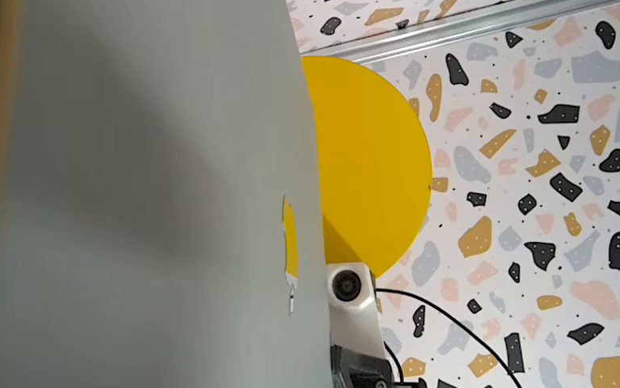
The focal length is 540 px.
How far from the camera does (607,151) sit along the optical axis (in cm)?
78.7

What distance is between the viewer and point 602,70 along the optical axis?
2.607 feet

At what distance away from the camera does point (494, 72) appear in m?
0.806

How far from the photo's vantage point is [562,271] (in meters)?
0.779

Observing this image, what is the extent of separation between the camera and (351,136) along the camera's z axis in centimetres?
45.1

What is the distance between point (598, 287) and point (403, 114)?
0.476 m

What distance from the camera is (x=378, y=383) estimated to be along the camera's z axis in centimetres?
32.1

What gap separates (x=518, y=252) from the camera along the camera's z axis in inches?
30.96

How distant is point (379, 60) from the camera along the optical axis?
2.698 ft

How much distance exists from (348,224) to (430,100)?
43.4 centimetres

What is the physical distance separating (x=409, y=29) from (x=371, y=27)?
0.195 ft

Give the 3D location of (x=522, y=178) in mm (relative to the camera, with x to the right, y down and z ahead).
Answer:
(294, -22, 793)

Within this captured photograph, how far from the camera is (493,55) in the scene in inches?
31.80

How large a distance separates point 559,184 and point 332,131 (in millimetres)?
471

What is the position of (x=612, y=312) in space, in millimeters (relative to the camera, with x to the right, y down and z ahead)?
(398, 145, 770)

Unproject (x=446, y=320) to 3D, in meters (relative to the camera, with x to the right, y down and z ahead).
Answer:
(0.185, 0.164, 0.787)
